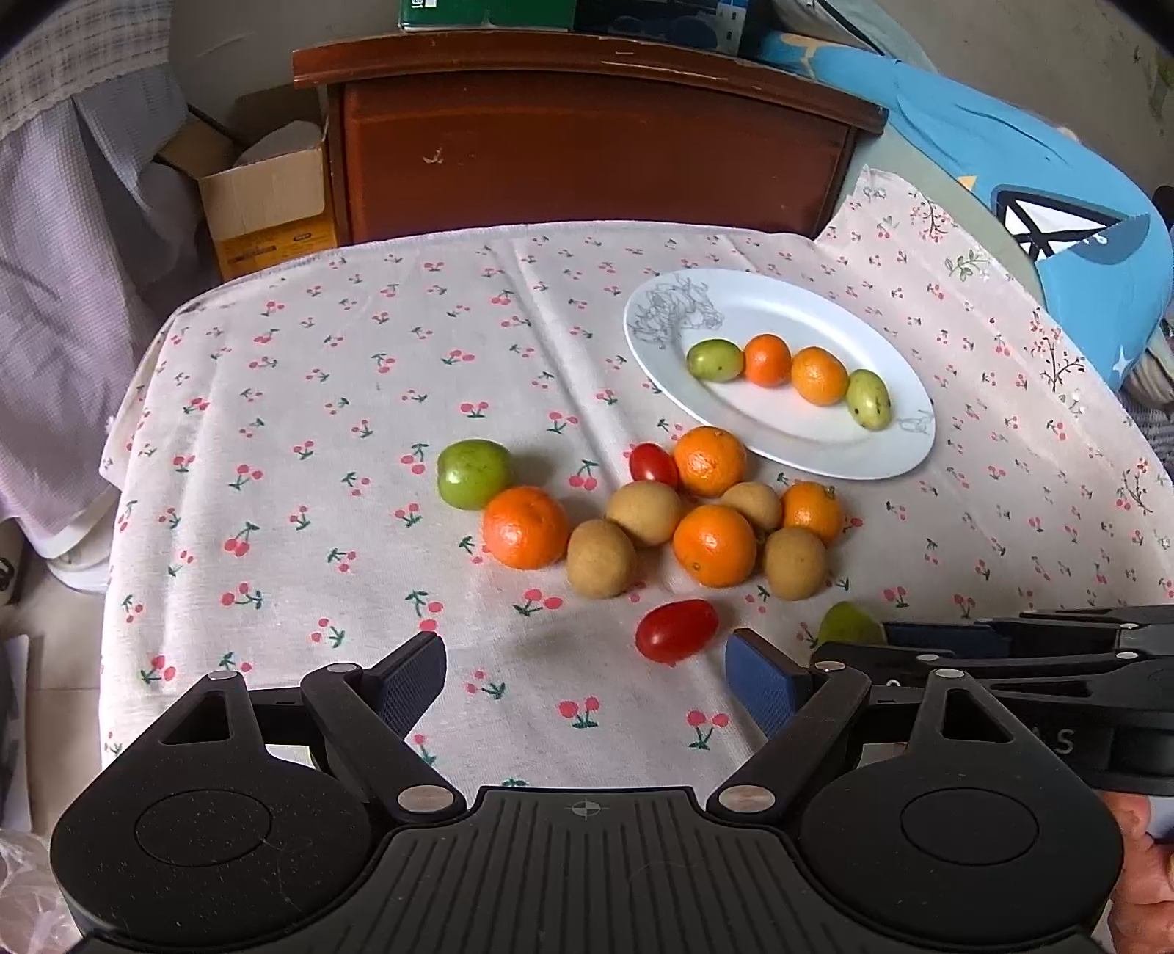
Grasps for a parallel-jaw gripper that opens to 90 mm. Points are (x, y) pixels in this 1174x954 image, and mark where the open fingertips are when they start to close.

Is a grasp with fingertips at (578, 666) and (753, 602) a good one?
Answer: Yes

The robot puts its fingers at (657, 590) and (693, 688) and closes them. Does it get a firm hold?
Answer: Yes

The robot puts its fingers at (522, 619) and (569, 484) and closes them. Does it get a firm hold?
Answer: Yes

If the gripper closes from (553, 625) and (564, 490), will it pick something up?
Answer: Yes

